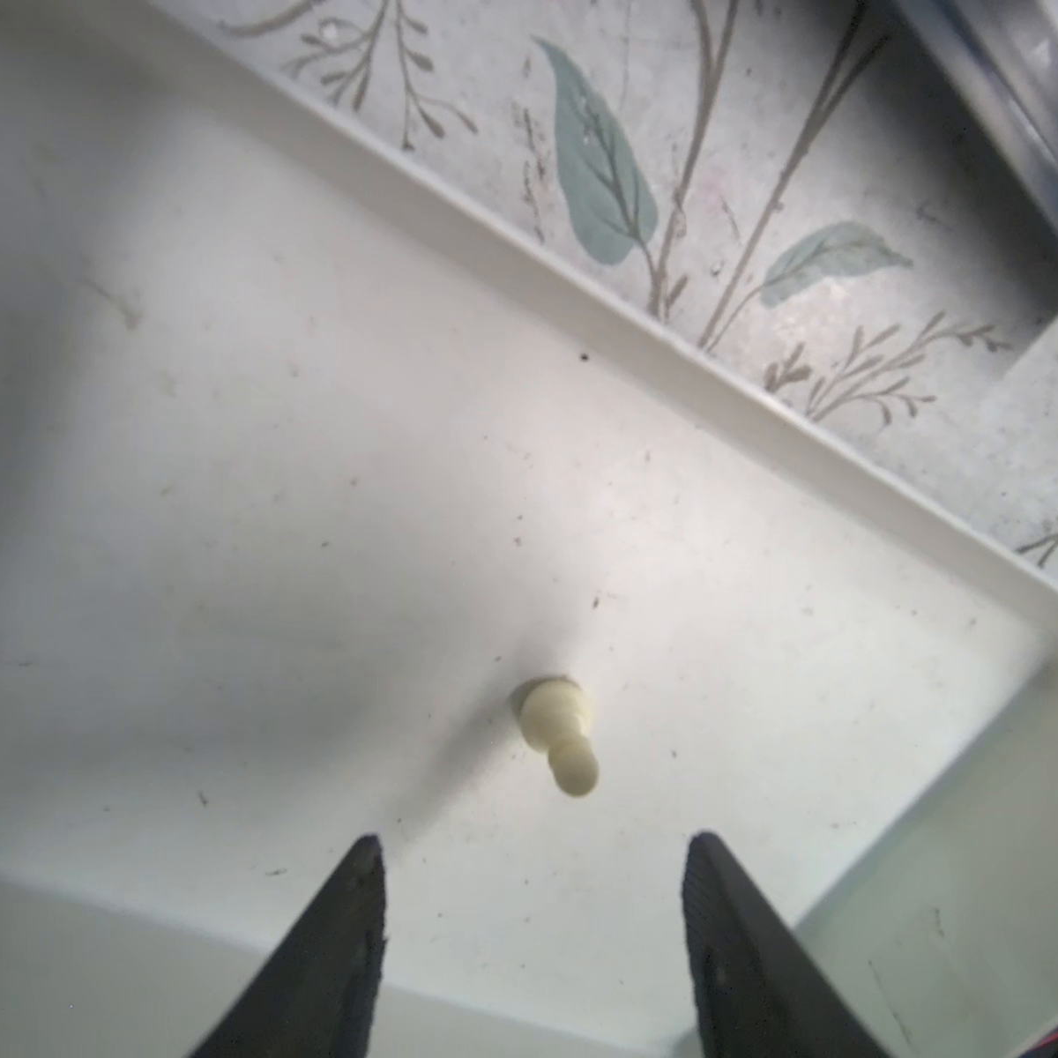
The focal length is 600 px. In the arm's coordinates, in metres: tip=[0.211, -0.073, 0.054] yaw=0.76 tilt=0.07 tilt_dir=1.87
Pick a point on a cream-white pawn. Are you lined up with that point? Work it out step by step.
Cream-white pawn: pixel (554, 718)
Where the gripper would land: (522, 723)
Error right in the picture: about 0.006 m
Error up in the picture: about 0.002 m
Picture right, in the arm's axes = (cos(yaw), sin(yaw)) = (cos(0.76), sin(0.76)) = (0.725, 0.689)
Picture up, in the arm's axes = (-sin(yaw), cos(yaw)) = (-0.689, 0.725)
Move = error right * picture right + error up * picture up = 0.006 * (0.725, 0.689) + 0.002 * (-0.689, 0.725) = (0.003, 0.006) m
Goal = tip + move = (0.211, -0.073) + (0.003, 0.006) = (0.214, -0.067) m
Length of the move = sqrt(0.003^2 + 0.006^2) = 0.007 m
Lined up (within 0.02 m)? 0.007 < 0.02, so yes
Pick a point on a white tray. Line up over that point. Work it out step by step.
White tray: pixel (189, 460)
Where the gripper would land: (522, 723)
Error right in the picture: about -0.060 m
Error up in the picture: about 0.052 m
Picture right, in the arm's axes = (cos(yaw), sin(yaw)) = (cos(0.76), sin(0.76)) = (0.725, 0.689)
Picture up, in the arm's axes = (-sin(yaw), cos(yaw)) = (-0.689, 0.725)
Move = error right * picture right + error up * picture up = -0.060 * (0.725, 0.689) + 0.052 * (-0.689, 0.725) = (-0.079, -0.004) m
Goal = tip + move = (0.211, -0.073) + (-0.079, -0.004) = (0.132, -0.077) m
Length of the move = sqrt((-0.079)^2 + (-0.004)^2) = 0.079 m
Lined up before moving (within 0.02 m)? 0.079 >= 0.02, so no
